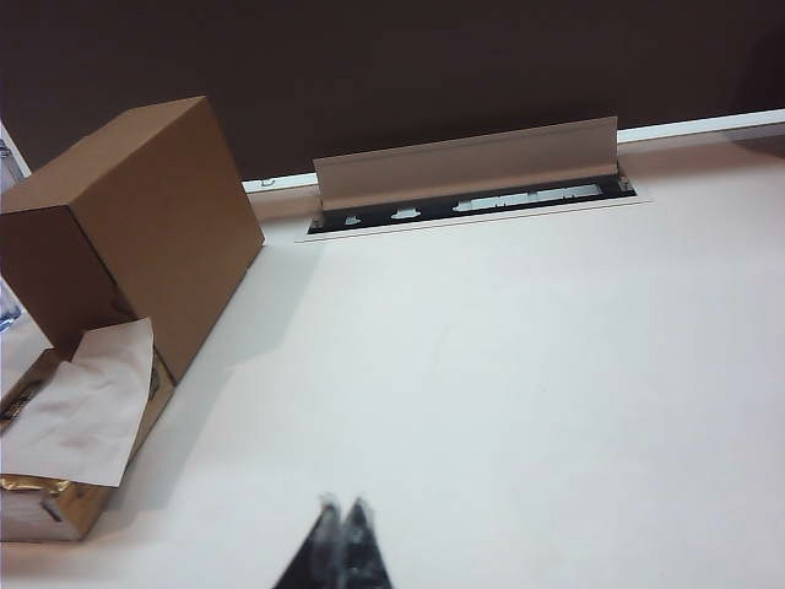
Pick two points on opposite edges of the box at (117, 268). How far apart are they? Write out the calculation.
Real size ≈ 24.3 cm
Edges: (38, 323), (241, 183)
Apparent size = sqrt((241 - 38)^2 + (323 - 183)^2) = 247 px
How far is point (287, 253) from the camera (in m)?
0.64
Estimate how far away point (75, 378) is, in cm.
40.1
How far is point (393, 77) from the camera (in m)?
0.68
